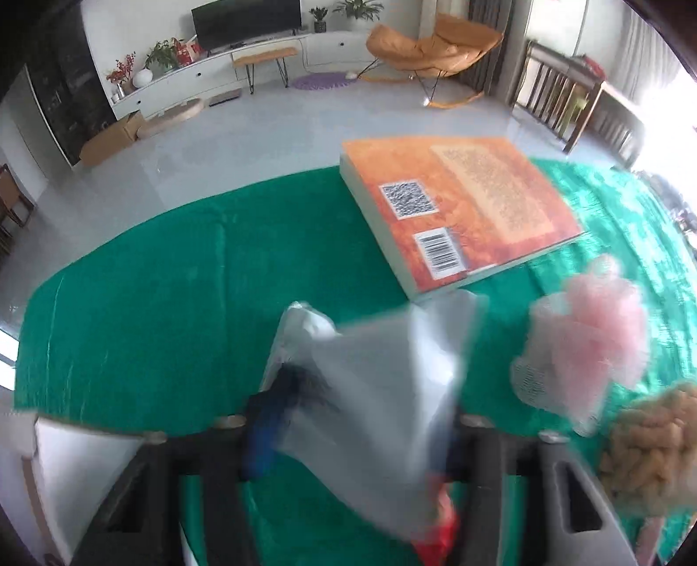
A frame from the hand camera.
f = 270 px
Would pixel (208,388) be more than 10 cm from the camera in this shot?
Yes.

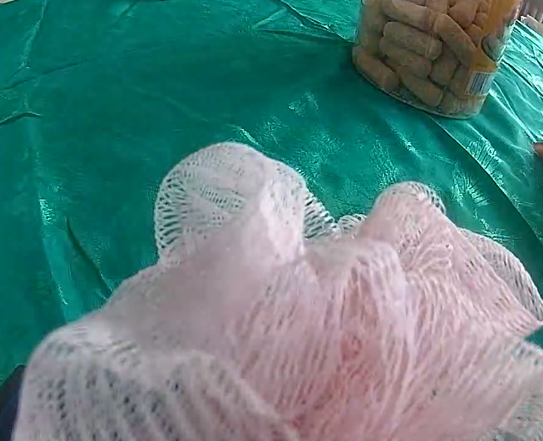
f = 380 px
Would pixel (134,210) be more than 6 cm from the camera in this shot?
Yes.

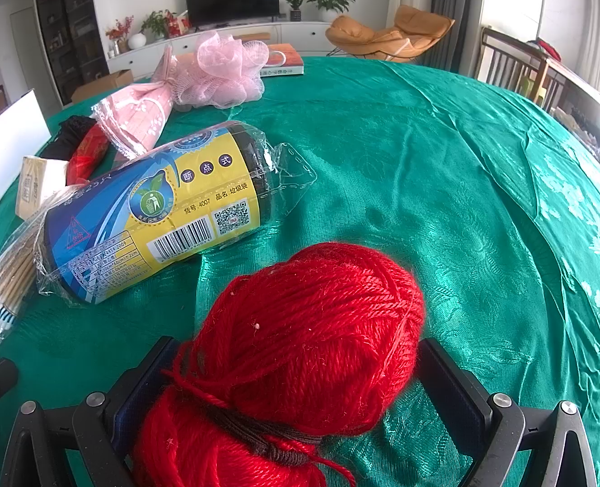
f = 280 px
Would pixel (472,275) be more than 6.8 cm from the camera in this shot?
Yes.

